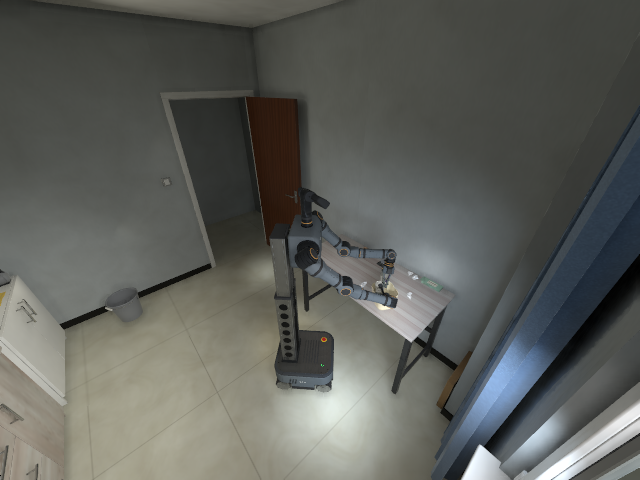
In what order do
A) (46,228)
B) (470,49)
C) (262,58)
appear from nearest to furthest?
1. (470,49)
2. (46,228)
3. (262,58)

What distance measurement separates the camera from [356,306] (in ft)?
9.191

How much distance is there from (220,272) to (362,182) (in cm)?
222.6

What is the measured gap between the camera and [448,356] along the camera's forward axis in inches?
85.61

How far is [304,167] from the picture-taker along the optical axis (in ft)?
9.090

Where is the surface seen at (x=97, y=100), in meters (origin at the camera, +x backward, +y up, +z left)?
(-2.084, 1.156, 1.843)

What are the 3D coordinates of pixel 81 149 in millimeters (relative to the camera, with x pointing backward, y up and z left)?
(-2137, 769, 2026)

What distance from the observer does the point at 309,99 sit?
7.687 ft

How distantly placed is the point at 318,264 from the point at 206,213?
3670mm

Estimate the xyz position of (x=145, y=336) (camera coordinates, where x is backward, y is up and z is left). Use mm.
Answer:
(-2492, -956, 1729)

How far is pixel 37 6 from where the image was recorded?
1720mm

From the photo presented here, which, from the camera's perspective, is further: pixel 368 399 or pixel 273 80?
pixel 273 80

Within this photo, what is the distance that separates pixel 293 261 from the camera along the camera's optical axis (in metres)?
1.411

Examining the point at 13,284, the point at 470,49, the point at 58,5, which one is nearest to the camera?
the point at 470,49

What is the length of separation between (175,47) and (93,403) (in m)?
3.072

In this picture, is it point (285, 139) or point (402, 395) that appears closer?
point (402, 395)

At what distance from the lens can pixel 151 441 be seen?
5.776ft

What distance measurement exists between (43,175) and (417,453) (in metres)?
3.530

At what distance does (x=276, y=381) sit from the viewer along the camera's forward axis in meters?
2.023

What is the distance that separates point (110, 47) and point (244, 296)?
2520 millimetres

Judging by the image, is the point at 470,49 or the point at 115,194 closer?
the point at 470,49

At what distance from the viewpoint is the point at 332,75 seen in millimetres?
2049

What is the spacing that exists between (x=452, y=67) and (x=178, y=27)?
234.7 centimetres
